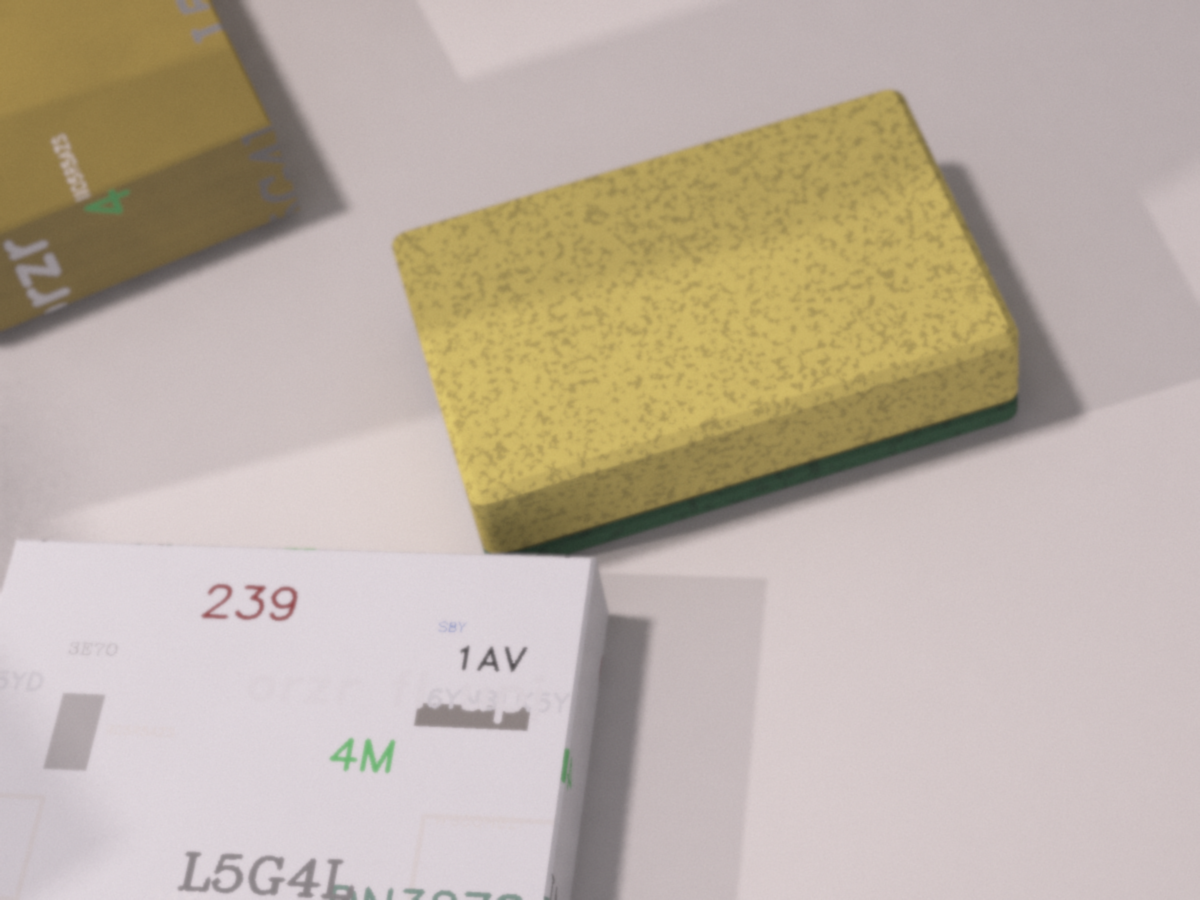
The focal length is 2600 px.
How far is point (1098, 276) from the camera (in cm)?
53.3
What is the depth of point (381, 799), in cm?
46.0
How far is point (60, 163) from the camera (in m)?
0.55
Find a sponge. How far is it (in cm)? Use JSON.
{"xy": [707, 328], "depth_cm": 50.4}
